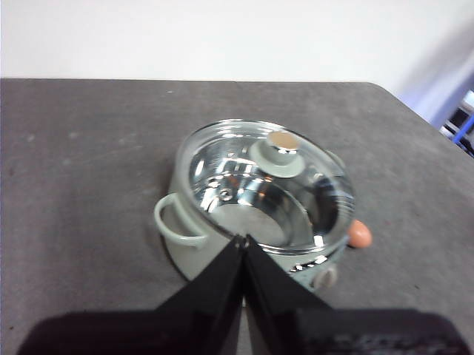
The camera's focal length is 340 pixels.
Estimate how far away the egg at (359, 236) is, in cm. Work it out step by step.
Real size ≈ 4.4 cm
Edge pixels: (359, 221), (359, 248)
Size in pixels = 248 − 221 = 27 px
Distance = focal length × real size / size in pixels = 340 × 4.4 / 27 = 55.4 cm
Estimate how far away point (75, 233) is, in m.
0.450
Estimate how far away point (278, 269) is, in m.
0.100
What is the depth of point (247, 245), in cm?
11.6
